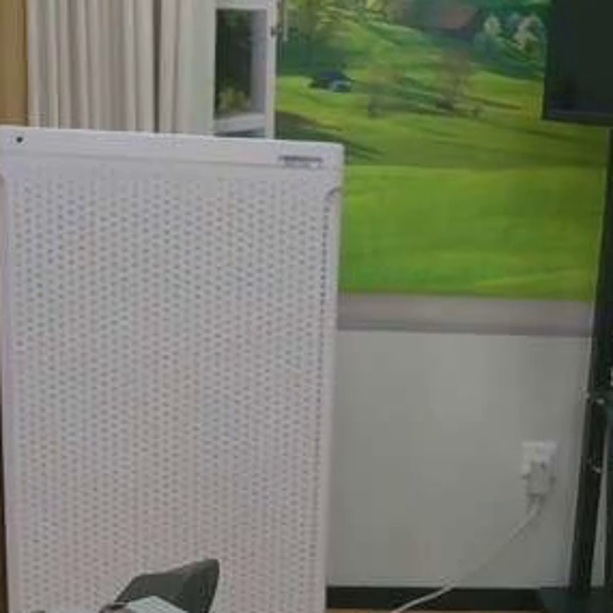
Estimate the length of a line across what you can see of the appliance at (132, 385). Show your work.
Physical size ≈ 53.7 cm
Edge pixels: (3, 381), (332, 393)
Size in the image = √((332 − 3)² + (393 − 381)²) = 329 px
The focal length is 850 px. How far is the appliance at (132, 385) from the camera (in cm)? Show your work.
Distance = focal length × physical size ÷ size in the image = 850 × 53.7 ÷ 329 = 138.7 cm
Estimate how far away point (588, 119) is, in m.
1.623
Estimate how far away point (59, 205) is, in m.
1.331
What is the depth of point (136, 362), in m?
1.386
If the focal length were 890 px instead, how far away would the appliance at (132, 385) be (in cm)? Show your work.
Distance = focal length × physical size ÷ size in the image = 890 × 53.7 ÷ 329 = 145.3 cm
